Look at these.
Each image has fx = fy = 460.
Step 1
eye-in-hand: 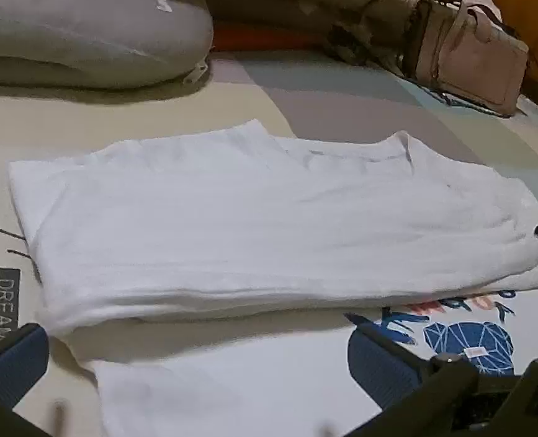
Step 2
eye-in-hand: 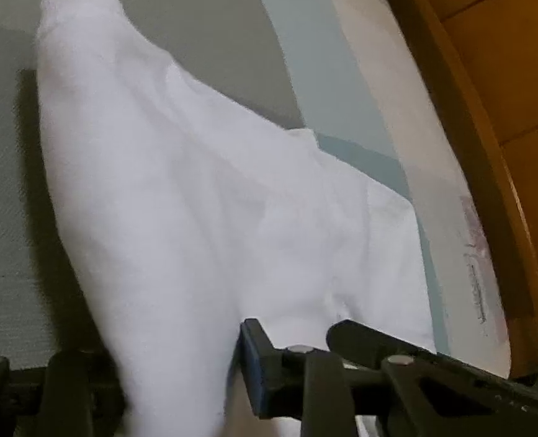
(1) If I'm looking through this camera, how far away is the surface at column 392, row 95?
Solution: ~20.9 in.
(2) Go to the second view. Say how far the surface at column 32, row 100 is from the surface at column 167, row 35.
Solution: ~4.0 in.
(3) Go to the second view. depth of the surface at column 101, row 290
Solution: ~4.4 in.
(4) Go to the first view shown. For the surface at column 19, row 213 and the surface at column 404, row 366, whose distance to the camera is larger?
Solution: The surface at column 19, row 213.
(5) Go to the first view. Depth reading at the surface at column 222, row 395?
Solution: ~7.2 in.
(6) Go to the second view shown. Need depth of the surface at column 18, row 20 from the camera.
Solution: ~6.2 in.
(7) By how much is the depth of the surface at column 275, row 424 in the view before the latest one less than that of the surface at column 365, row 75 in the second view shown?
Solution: 11.7 in.
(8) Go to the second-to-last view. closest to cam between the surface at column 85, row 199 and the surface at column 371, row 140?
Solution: The surface at column 85, row 199.
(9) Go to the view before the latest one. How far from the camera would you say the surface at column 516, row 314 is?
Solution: ~11.0 in.
